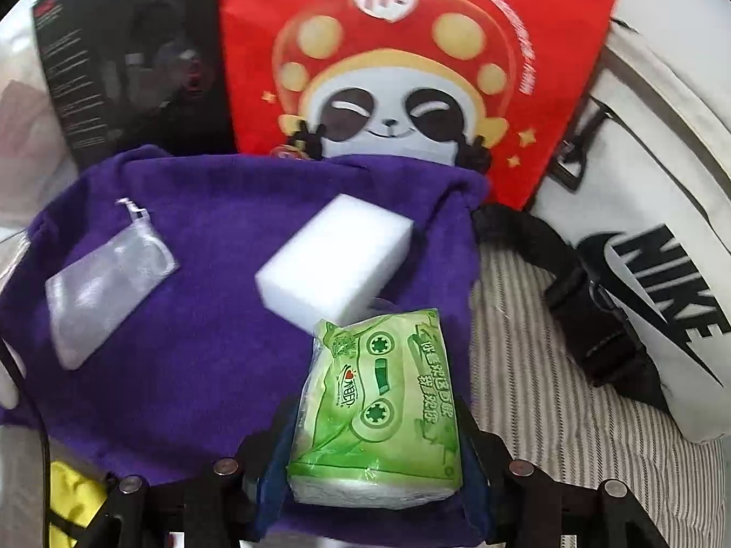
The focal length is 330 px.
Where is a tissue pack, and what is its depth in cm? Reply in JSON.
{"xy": [377, 420], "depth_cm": 9.7}
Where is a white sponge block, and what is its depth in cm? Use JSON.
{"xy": [332, 269], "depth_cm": 16.4}
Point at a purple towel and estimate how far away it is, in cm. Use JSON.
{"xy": [197, 371], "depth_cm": 16.1}
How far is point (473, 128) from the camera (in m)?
0.180
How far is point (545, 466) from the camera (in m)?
0.156
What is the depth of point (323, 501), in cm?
9.9
